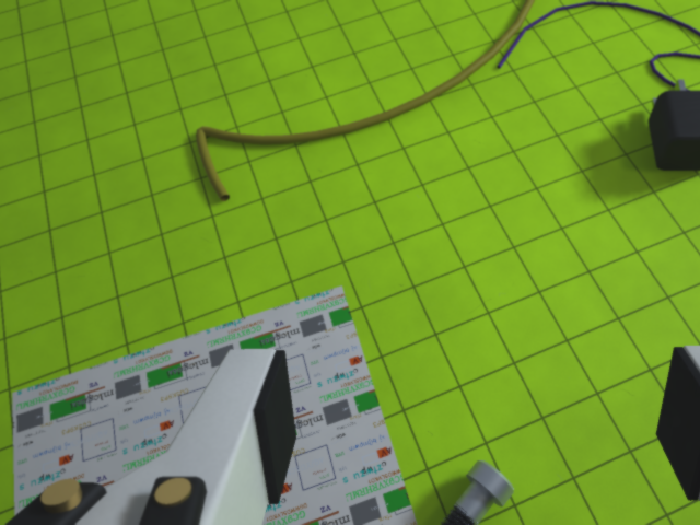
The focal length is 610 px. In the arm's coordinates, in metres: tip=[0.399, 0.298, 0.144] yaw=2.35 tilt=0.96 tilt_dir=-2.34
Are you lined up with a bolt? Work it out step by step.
Bolt: at (480, 494)
Spot straight below the gripper: (462, 515)
Gap right in the image ≈ 0.010 m
Gap up in the image ≈ 0.010 m
Image right, in the arm's axes = (cos(yaw), sin(yaw)) = (cos(2.35), sin(2.35)) = (-0.703, 0.711)
Image up, in the arm's axes = (-sin(yaw), cos(yaw)) = (-0.711, -0.703)
Move = gap right × image right + gap up × image up = 0.010 × (-0.703, 0.711) + 0.010 × (-0.711, -0.703) = (-0.014, 0.000) m
Target = tip + move = (0.399, 0.298) + (-0.014, 0.000) = (0.385, 0.298) m
Length of the move = √((-0.014)² + 0.000²) = 0.014 m
Lined up (within 0.02 m)? 0.014 < 0.02, so yes
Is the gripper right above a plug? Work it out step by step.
Plug: at (685, 129)
Spot straight below the gripper: (462, 515)
Gap right in the image ≈ 0.156 m
Gap up in the image ≈ 0.234 m
Image right, in the arm's axes = (cos(yaw), sin(yaw)) = (cos(2.35), sin(2.35)) = (-0.703, 0.711)
Image up, in the arm's axes = (-sin(yaw), cos(yaw)) = (-0.711, -0.703)
Move = gap right × image right + gap up × image up = 0.156 × (-0.703, 0.711) + 0.234 × (-0.711, -0.703) = (-0.276, -0.054) m
Target = tip + move = (0.399, 0.298) + (-0.276, -0.054) = (0.123, 0.244) m
Length of the move = √((-0.276)² + (-0.054)²) = 0.281 m
Lined up (within 0.02 m)? 0.281 ≥ 0.02, so no
